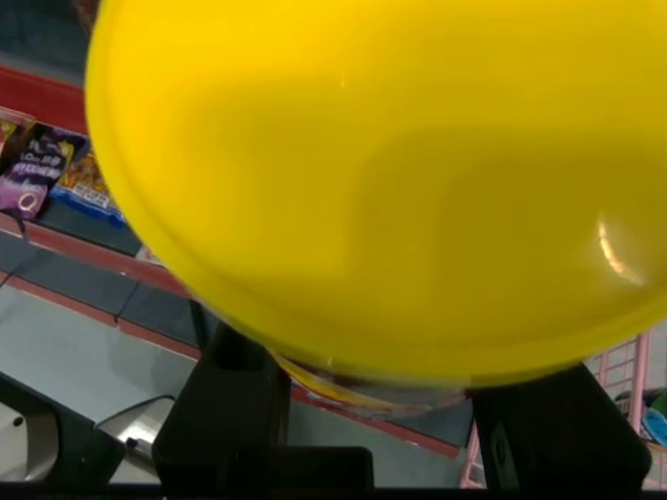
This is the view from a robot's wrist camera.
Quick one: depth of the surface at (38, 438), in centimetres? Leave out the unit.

38

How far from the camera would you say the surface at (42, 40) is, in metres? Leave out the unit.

0.38

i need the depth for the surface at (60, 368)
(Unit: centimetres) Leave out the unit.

117

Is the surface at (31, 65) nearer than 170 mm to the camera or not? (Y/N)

N

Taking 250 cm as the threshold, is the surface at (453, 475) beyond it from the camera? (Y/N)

N

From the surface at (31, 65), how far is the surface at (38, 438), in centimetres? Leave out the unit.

30

